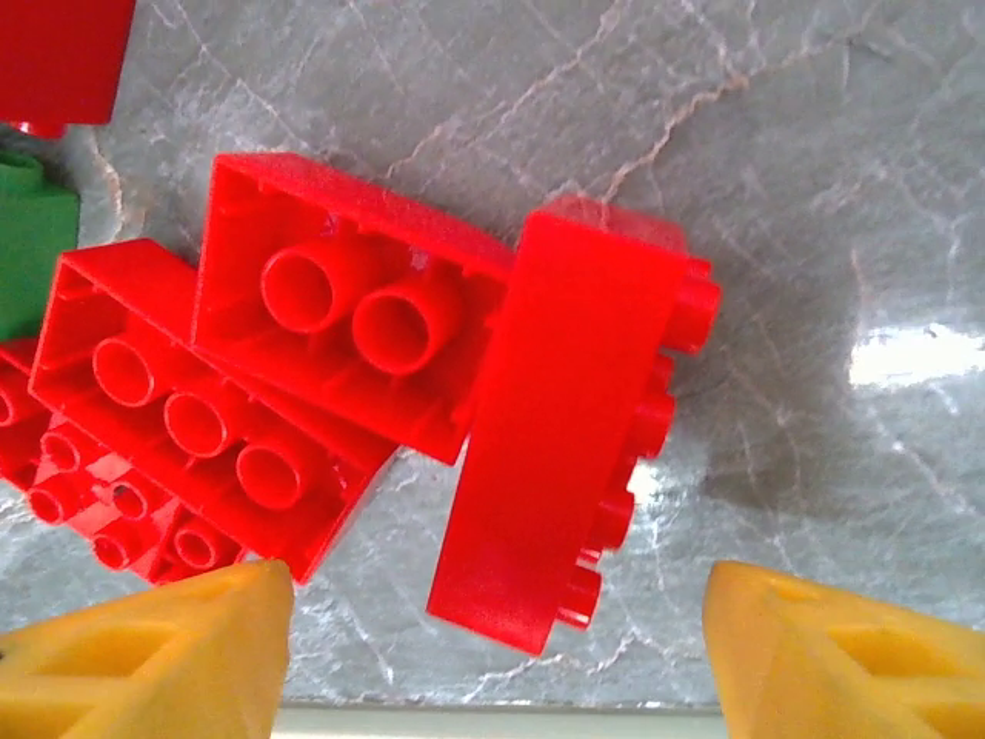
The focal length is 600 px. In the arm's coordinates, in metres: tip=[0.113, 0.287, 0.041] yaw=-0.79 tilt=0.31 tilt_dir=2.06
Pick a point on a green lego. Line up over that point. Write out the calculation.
Green lego: pixel (39, 211)
Going straight down, the gripper lands at: (501, 590)
Error right in the image ≈ -0.098 m
Error up in the image ≈ 0.053 m
Image right, in the arm's axes = (cos(yaw), sin(yaw)) = (cos(-0.79), sin(-0.79)) = (0.704, -0.710)
Image up, in the arm's axes = (-sin(yaw), cos(yaw)) = (0.710, 0.704)
Move = error right * image right + error up * image up = -0.098 * (0.704, -0.710) + 0.053 * (0.710, 0.704) = (-0.031, 0.107) m
New position = tip + move = (0.113, 0.287) + (-0.031, 0.107) = (0.082, 0.394) m
Length of the move = sqrt((-0.031)^2 + 0.107^2) = 0.111 m
Lined up already (within 0.02 m)? 0.111 >= 0.02, so no
